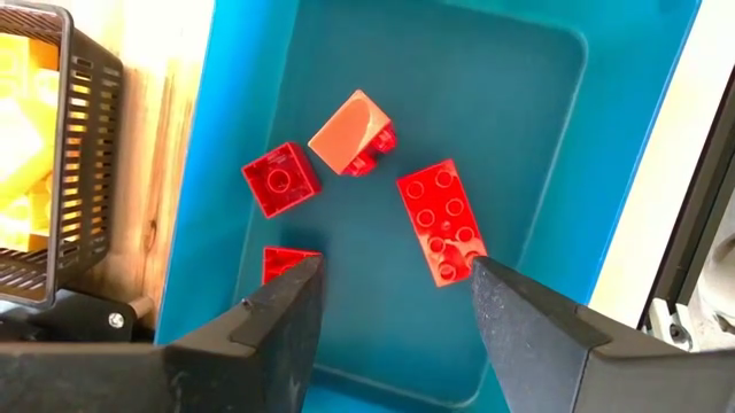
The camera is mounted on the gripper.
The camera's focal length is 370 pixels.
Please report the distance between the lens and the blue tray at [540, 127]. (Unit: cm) Maybe 21.0 centimetres.
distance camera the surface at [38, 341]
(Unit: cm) Around 22.0 centimetres.
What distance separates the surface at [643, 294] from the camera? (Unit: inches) 8.6 inches.
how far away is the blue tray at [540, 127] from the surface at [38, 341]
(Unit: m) Approximately 0.321 metres.
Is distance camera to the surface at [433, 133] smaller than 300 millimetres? Yes.
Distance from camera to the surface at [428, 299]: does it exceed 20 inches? No.
